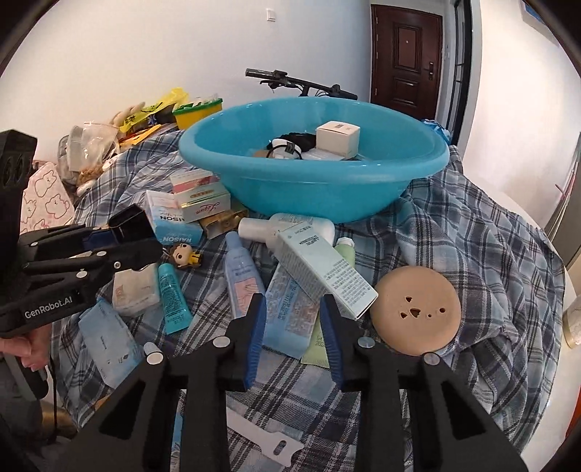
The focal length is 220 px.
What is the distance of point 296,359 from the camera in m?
0.148

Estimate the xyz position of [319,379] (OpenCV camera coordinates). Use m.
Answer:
(0.021, 0.097, 0.136)

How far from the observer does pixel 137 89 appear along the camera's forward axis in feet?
1.730

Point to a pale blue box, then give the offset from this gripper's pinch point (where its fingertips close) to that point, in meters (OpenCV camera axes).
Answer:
(291, 309), offset (0.000, 0.010, 0.022)

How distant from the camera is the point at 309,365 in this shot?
5.70 inches

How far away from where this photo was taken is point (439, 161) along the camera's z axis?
0.161 m

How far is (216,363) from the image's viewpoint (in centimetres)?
6.5

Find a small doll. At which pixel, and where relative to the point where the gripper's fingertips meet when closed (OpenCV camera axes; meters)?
(185, 256), offset (-0.104, -0.023, 0.075)

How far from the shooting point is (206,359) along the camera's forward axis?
0.215 ft

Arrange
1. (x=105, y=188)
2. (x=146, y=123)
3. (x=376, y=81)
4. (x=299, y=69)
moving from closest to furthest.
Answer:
1. (x=105, y=188)
2. (x=146, y=123)
3. (x=299, y=69)
4. (x=376, y=81)

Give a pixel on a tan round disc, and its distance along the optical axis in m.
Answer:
(417, 309), 0.146 m

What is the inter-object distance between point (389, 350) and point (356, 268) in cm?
13.5

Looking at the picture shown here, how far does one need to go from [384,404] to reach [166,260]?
0.230m

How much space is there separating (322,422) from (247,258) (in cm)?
14.8

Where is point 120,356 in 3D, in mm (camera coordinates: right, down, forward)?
(-141, 95, 128)

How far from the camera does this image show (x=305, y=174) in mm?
142

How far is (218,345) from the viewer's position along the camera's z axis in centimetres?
7.3

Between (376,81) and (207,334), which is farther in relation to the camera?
(376,81)

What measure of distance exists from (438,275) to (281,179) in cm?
15.2

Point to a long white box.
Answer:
(327,273)

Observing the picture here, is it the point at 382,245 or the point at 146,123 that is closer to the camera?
the point at 382,245
